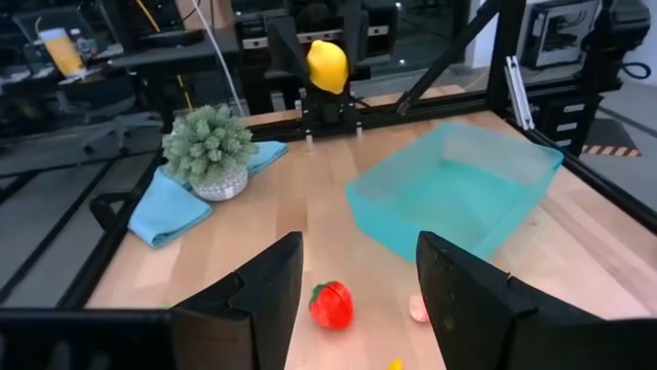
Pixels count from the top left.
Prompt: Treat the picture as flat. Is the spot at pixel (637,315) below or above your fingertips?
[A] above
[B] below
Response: B

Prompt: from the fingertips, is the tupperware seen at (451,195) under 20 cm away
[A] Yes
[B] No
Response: B

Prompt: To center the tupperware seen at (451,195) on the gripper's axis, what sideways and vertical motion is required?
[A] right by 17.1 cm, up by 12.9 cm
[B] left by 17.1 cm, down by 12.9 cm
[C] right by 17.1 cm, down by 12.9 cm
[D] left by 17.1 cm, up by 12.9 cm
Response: C

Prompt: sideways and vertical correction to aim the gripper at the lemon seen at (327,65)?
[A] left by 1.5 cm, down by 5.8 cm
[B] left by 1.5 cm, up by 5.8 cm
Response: B

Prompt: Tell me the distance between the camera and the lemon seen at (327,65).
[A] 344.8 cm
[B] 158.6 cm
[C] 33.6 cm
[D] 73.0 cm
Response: C

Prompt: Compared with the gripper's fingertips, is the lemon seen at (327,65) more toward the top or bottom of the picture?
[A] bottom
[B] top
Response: B

